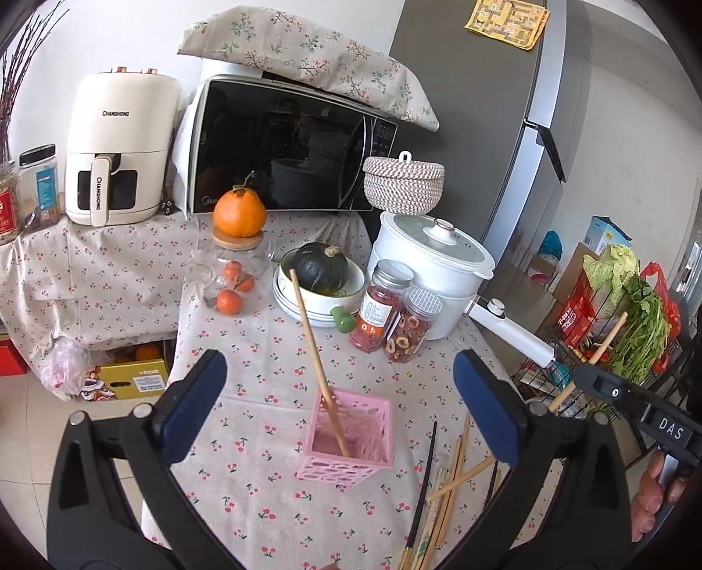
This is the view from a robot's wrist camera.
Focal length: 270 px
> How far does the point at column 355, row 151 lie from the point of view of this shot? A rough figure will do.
approx. 0.56 m
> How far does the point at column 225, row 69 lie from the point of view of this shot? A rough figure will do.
approx. 0.31 m
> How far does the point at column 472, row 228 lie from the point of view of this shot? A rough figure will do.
approx. 0.65 m
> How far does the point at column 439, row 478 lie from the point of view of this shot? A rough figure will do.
approx. 0.25 m
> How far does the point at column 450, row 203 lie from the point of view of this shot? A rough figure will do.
approx. 0.69 m
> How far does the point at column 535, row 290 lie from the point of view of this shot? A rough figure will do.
approx. 1.90 m
